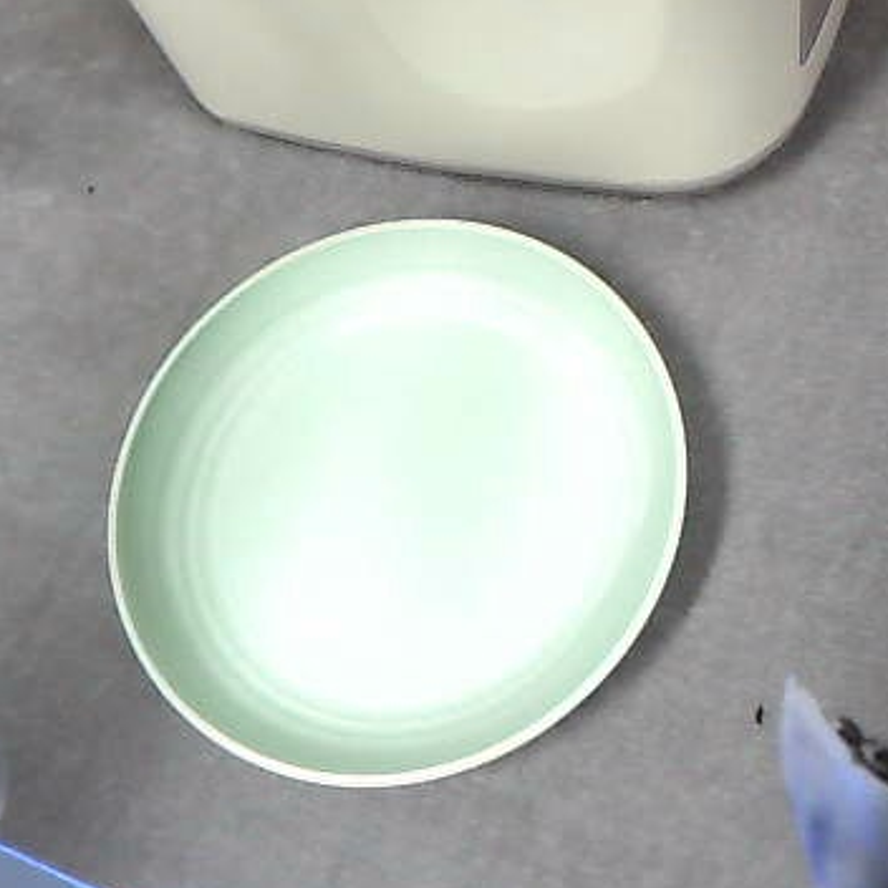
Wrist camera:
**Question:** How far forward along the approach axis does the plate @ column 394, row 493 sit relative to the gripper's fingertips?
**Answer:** Around 25.7 cm.

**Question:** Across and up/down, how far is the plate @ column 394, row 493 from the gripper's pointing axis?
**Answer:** Left by 0.1 cm; down by 6.4 cm.

